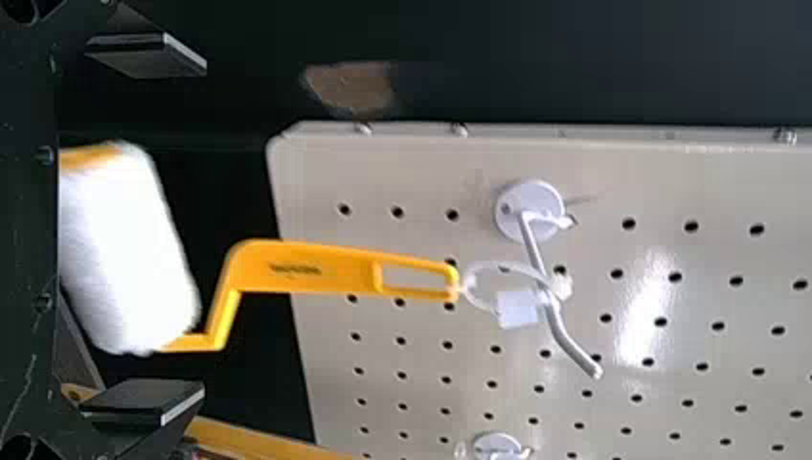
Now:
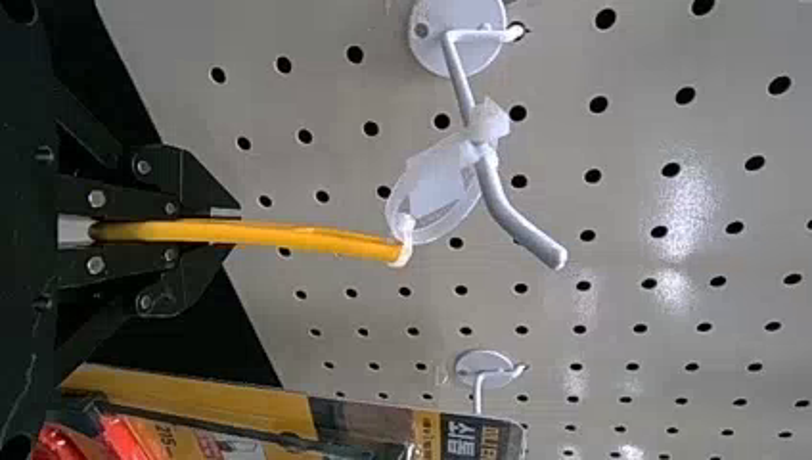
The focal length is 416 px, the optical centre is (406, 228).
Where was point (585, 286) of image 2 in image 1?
[587, 394]
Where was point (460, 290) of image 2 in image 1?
[491, 384]
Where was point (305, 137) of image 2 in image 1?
hidden
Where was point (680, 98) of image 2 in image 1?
[672, 279]
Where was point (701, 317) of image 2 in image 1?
[673, 428]
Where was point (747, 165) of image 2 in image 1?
[713, 327]
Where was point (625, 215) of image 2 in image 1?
[625, 347]
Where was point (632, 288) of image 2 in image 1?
[624, 400]
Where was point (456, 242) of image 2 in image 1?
[496, 349]
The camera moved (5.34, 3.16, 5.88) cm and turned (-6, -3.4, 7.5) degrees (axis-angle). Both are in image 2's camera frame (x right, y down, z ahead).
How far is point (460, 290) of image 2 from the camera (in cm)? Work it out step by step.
Same point in image 1: (491, 384)
Lens distortion: small
Corrected for the turn = (491, 384) rotated by (6, 3.4, -7.5) degrees = (531, 324)
Shift in x = 531 - 460 = 71 px
Pixels from centre = 531 - 406 = 125 px
Depth = (focal length * move right - pixels from centre * move ahead) / shift = (416 * 5.34 - 125 * 5.88) / 71 = (2221.44 - 735) / 71 = 1486.44 / 71 = 20.9 cm
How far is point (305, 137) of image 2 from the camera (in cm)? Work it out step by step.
Same point in image 1: hidden, so can't triangulate
Depth ~ 17.8 cm
